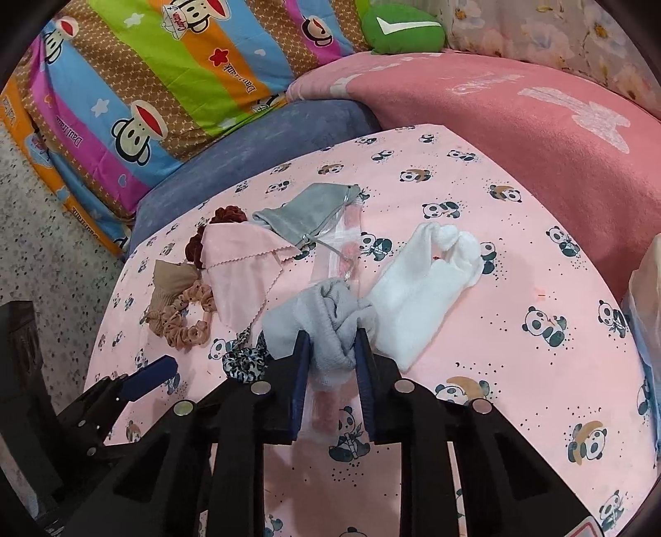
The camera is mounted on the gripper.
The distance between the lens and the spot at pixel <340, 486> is 11.1 cm.
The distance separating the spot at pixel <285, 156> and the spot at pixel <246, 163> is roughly 9.0 cm.
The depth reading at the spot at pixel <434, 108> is 35.5 cm.
